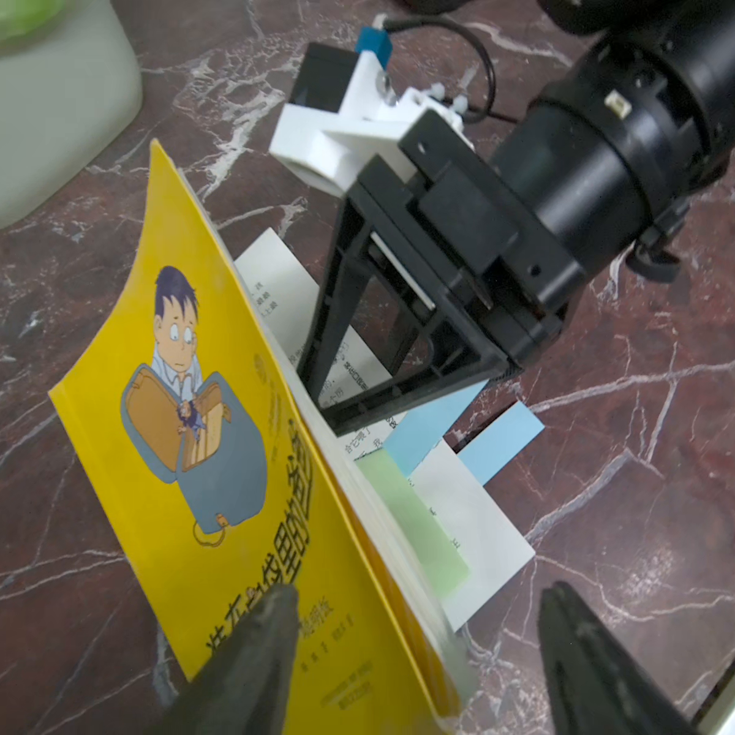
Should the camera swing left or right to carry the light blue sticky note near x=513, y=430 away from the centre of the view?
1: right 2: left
2
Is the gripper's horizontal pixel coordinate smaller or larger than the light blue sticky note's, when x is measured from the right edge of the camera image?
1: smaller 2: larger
2
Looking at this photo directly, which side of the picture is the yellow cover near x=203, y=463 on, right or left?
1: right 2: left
2
